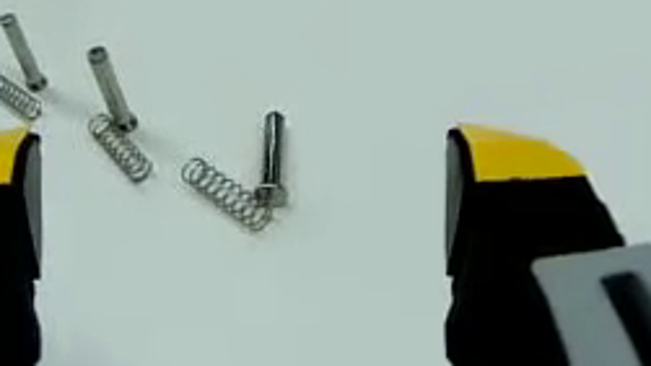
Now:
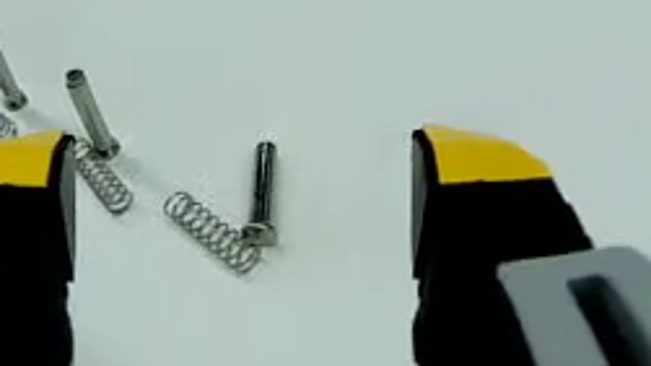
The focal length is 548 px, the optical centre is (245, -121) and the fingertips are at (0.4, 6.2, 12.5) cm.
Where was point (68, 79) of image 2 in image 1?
[91, 56]
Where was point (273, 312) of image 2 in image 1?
[285, 270]
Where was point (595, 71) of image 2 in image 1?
[589, 55]
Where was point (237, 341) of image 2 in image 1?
[252, 293]
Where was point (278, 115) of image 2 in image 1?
[286, 89]
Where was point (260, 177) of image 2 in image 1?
[269, 144]
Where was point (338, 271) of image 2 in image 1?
[348, 227]
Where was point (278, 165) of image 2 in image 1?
[286, 133]
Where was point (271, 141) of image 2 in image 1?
[278, 111]
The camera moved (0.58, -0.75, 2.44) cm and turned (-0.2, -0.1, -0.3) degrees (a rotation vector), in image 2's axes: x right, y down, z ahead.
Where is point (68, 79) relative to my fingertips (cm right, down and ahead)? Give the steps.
Same point in image 1: (91, 56)
Lens distortion: too large to triangulate
Depth ≈ 25.4 cm
Right of the camera ≈ -9.0 cm
Down from the camera ≈ 10.1 cm
From the fingertips = (right, down, depth) - fingertips = (-9.0, 10.1, 25.4) - (0.4, 6.2, 12.5) = (-9.4, 3.9, 12.9) cm
Is that point where the fingertips would close? no
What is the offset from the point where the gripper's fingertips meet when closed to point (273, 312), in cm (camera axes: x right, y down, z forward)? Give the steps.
Same point in image 1: (285, 270)
Lens distortion: too large to triangulate
Depth ≈ 17.2 cm
Right of the camera ≈ 1.1 cm
Down from the camera ≈ 17.7 cm
From the fingertips = (right, down, depth) - fingertips = (1.1, 17.7, 17.2) - (0.4, 6.2, 12.5) = (0.7, 11.5, 4.7) cm
Is that point where the fingertips would close? no
